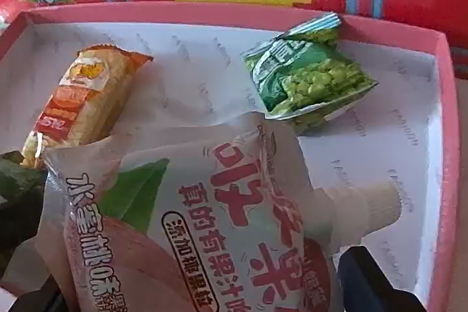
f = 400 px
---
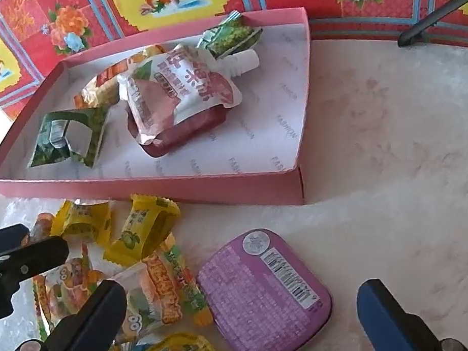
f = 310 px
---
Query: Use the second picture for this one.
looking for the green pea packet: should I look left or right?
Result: left
